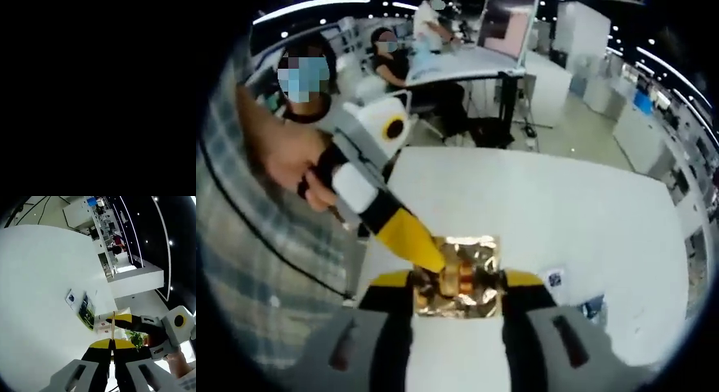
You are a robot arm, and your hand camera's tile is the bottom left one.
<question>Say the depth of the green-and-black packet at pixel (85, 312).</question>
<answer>0.4 m</answer>
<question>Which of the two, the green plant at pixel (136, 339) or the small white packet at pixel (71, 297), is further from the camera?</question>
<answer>the green plant</answer>
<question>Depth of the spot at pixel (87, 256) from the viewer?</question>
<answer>0.6 m</answer>
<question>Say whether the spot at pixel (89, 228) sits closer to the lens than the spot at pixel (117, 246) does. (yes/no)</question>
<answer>yes</answer>
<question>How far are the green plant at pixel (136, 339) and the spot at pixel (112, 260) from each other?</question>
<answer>3.2 m</answer>
